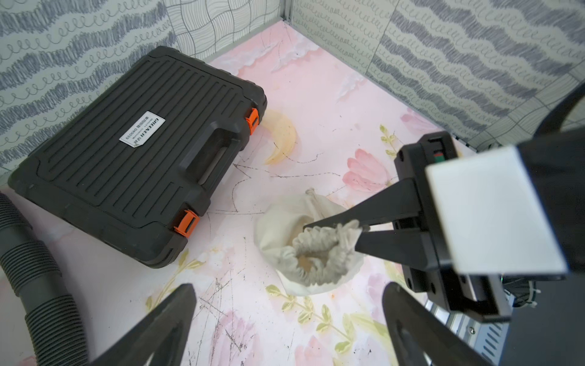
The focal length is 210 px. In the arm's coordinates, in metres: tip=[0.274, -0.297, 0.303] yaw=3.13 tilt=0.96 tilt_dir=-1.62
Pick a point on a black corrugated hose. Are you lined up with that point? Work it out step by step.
Black corrugated hose: pixel (59, 347)
Going straight down, the gripper lands at: (278, 295)
Gap right in the image ≈ -0.283 m
Gap up in the image ≈ -0.055 m
Image right, in the arm's axes = (cos(yaw), sin(yaw)) = (cos(3.13), sin(3.13)) = (-1.000, 0.012)
Image up, in the arm's axes = (-sin(yaw), cos(yaw)) = (-0.012, -1.000)
Move = gap right × image right + gap up × image up = -0.283 × (-1.000, 0.012) + (-0.055) × (-0.012, -1.000) = (0.284, 0.052) m
New position = tip + move = (0.274, -0.297) + (0.284, 0.052) = (0.558, -0.245) m
Length of the move = √(0.284² + 0.052²) = 0.289 m
Lined up (within 0.02 m)? 0.289 ≥ 0.02, so no
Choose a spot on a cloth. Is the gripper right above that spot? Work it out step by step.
Cloth: pixel (313, 257)
Going straight down, the gripper lands at: (278, 295)
Gap right in the image ≈ 0.019 m
Gap up in the image ≈ 0.020 m
Image right, in the arm's axes = (cos(yaw), sin(yaw)) = (cos(3.13), sin(3.13)) = (-1.000, 0.012)
Image up, in the arm's axes = (-sin(yaw), cos(yaw)) = (-0.012, -1.000)
Move = gap right × image right + gap up × image up = 0.019 × (-1.000, 0.012) + 0.020 × (-0.012, -1.000) = (-0.019, -0.020) m
New position = tip + move = (0.274, -0.297) + (-0.019, -0.020) = (0.255, -0.317) m
Length of the move = √((-0.019)² + (-0.020)²) = 0.028 m
Lined up (within 0.02 m)? 0.028 ≥ 0.02, so no
